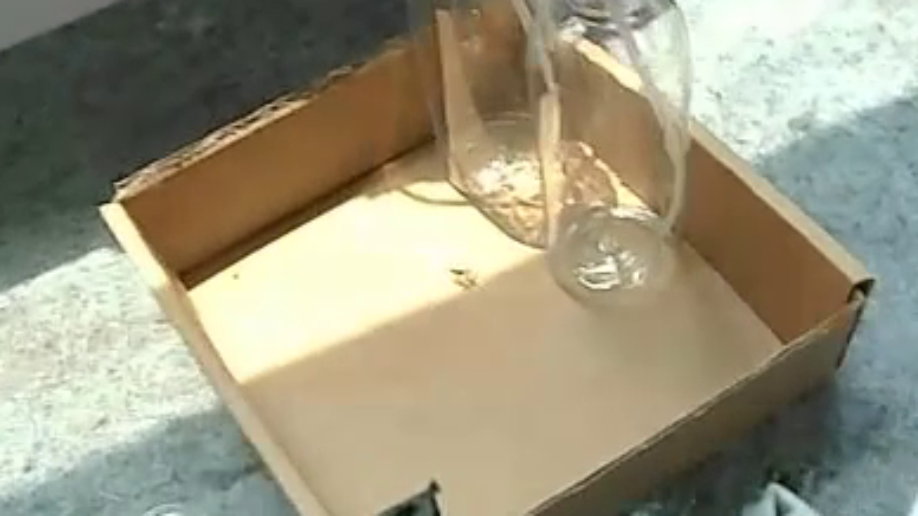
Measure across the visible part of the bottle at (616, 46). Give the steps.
Actual size ~ 3.4 cm
Edges: (548, 52), (687, 40)
Size in the image = sqrt((687 - 548)**2 + (52 - 40)**2) = 140 px
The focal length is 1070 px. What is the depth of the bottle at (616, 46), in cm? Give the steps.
Depth = focal length * actual size / size in the image = 1070 * 3.4 / 140 = 26.0 cm
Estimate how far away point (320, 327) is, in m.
0.33
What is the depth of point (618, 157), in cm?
28.3
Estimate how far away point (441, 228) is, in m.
0.34
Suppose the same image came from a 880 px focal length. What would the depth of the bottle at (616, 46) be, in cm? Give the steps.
Depth = focal length * actual size / size in the image = 880 * 3.4 / 140 = 21.4 cm
